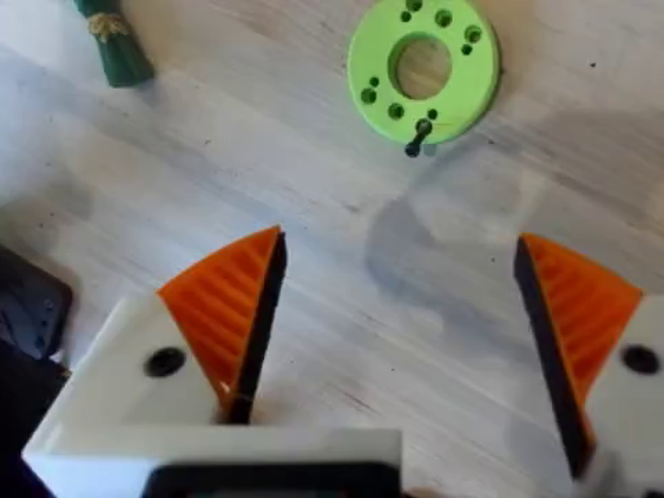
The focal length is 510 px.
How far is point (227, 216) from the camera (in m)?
0.36
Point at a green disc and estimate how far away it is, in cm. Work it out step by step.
Location: (458, 85)
Edge pixels: (346, 78), (500, 78)
Apparent size = 500 - 346 = 154 px
True size ~ 9.0 cm
Distance from the camera = focal length * true size / apparent size = 510 * 9.0 / 154 = 29.8 cm
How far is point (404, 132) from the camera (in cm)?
30.1
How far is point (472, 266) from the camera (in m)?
0.33
